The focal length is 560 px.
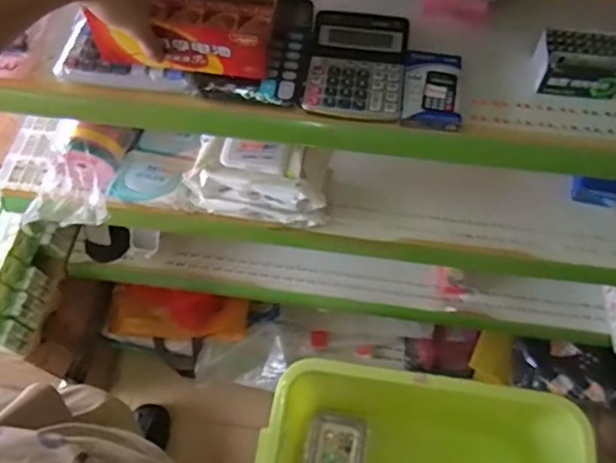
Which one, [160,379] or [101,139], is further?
[160,379]

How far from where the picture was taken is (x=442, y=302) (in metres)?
1.16

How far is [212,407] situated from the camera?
152.2cm

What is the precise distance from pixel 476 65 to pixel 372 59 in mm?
135

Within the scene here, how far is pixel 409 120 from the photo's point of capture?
24.73 inches

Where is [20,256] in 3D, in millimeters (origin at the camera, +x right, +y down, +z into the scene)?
(-559, 48, 1095)

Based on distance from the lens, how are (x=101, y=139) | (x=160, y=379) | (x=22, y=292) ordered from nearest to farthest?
(x=101, y=139)
(x=22, y=292)
(x=160, y=379)

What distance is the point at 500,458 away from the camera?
1195 mm

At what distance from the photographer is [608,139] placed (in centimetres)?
62.3

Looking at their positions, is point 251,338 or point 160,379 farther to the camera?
point 160,379

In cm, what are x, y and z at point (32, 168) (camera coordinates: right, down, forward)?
(-47.4, -10.8, 96.8)

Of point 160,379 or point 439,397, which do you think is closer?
point 439,397

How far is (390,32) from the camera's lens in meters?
0.67

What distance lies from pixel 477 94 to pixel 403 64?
0.10 metres

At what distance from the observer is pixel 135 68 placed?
0.65 meters

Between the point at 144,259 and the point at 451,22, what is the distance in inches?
31.63

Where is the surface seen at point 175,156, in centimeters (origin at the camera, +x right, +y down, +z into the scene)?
(-21.6, -12.2, 91.8)

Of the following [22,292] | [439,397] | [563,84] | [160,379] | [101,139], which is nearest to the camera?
[563,84]

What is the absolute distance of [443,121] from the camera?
62.2 centimetres

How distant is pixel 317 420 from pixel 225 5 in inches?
32.21

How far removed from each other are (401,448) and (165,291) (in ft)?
2.21

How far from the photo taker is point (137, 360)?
1584 mm

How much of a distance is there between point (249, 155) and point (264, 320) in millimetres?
655
